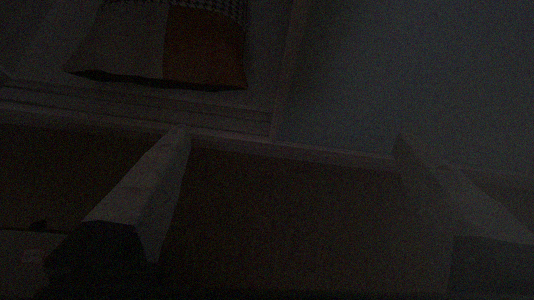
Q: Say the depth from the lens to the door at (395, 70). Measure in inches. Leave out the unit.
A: 15.3
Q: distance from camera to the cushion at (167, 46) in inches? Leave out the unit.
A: 24.6
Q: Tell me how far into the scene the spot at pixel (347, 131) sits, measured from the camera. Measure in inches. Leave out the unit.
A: 23.2
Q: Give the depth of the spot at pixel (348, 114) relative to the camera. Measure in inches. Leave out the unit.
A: 20.5
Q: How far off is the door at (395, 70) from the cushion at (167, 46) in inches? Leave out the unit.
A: 19.7
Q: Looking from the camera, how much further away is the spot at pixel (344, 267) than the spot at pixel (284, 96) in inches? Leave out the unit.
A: 7.4
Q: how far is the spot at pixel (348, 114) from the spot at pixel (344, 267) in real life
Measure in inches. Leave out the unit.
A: 15.4
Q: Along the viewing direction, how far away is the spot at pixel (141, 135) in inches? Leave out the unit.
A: 28.4
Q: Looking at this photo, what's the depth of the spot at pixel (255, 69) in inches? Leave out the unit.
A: 29.9
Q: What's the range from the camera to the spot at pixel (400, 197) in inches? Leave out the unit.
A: 29.9
